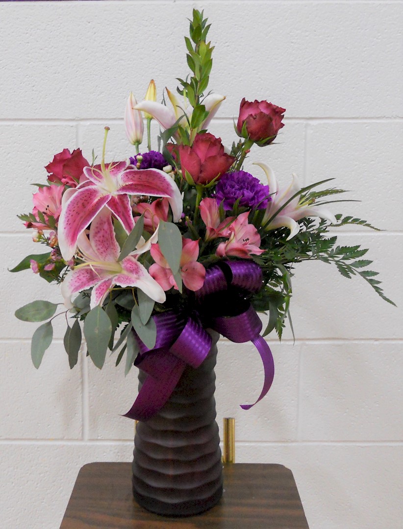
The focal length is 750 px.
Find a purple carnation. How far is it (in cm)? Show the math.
Position in the image: (241, 191)
Opposite edges: (216, 186), (270, 198)
Size in the image = sqrt((270 - 216)**2 + (198 - 186)**2) = 55 px
True size ~ 7.9 cm
Distance from the camera = focal length * true size / size in the image = 750 * 7.9 / 55 = 107.7 cm
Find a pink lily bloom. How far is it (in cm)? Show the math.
Position in the image: (112, 197)
Opposite edges: (59, 219), (168, 176)
Size in the image = sqrt((168 - 59)**2 + (219 - 176)**2) = 117 px
True size ~ 16.1 cm
Distance from the camera = focal length * true size / size in the image = 750 * 16.1 / 117 = 103.2 cm
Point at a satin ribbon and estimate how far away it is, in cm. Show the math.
Position in the image: (197, 341)
Opposite edges: (124, 415), (261, 271)
Size in the image = sqrt((261 - 124)**2 + (415 - 271)**2) = 199 px
True size ~ 29.4 cm
Distance from the camera = focal length * true size / size in the image = 750 * 29.4 / 199 = 110.8 cm
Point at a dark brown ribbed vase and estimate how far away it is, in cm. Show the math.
Position in the image: (182, 447)
Opposite edges: (167, 516), (212, 331)
Size in the image = sqrt((212 - 167)**2 + (516 - 331)**2) = 190 px
True size ~ 29.8 cm
Distance from the camera = focal length * true size / size in the image = 750 * 29.8 / 190 = 117.6 cm
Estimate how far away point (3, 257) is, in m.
1.55
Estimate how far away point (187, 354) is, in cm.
109.5
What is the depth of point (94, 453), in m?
1.61
